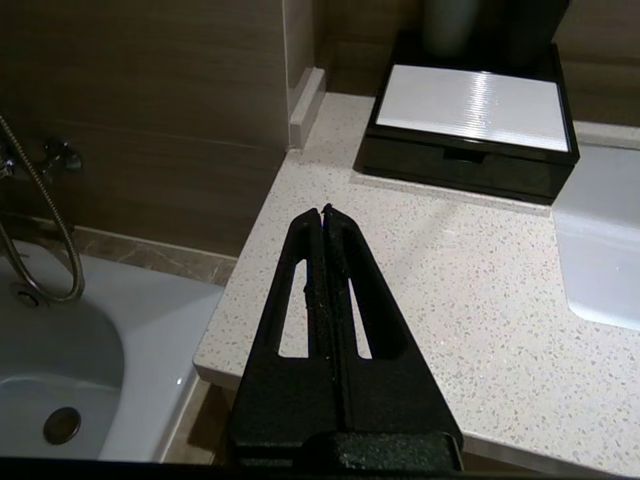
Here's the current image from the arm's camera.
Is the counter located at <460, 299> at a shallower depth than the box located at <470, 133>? Yes.
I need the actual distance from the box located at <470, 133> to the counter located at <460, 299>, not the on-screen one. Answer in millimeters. 187
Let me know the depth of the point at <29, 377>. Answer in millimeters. 929
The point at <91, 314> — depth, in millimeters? 710
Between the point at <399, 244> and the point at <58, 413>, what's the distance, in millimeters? 860
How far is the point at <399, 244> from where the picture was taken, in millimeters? 465
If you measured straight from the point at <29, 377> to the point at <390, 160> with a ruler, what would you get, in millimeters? 944
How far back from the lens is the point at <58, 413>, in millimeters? 887
